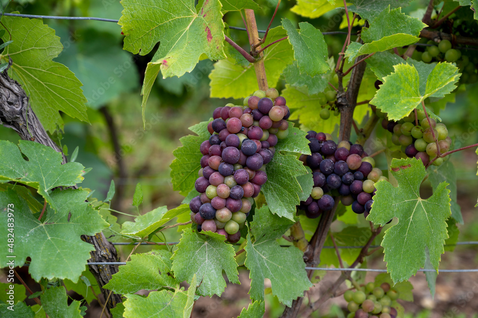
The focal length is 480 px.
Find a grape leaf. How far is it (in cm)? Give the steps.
Location: (410, 219)
Edges: (408, 158), (413, 274)
Size in pixels = √((413 - 408)² + (274 - 158)²) = 116 px
Actual size ≈ 10.5 cm
Depth = focal length × actual size / size in pixels = 480 × 10.5 / 116 = 43.4 cm
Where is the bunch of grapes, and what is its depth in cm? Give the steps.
Location: (236, 161)
Edges: (209, 230), (271, 88)
Size in pixels = √((271 - 209)² + (230 - 88)²) = 155 px
Actual size ≈ 13.6 cm
Depth = focal length × actual size / size in pixels = 480 × 13.6 / 155 = 42.1 cm
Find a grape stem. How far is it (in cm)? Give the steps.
Location: (240, 50)
Edges: (224, 36), (254, 61)
Size in pixels = √((254 - 224)² + (61 - 36)²) = 39 px
Actual size ≈ 3.7 cm
Depth = focal length × actual size / size in pixels = 480 × 3.7 / 39 = 45.5 cm
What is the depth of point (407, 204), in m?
0.442
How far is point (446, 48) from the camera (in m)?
0.535
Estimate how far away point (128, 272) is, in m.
0.418
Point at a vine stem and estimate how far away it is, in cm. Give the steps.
Location: (253, 42)
Edges: (248, 9), (264, 90)
Size in pixels = √((264 - 248)² + (90 - 9)²) = 83 px
Actual size ≈ 8.0 cm
Depth = focal length × actual size / size in pixels = 480 × 8.0 / 83 = 46.3 cm
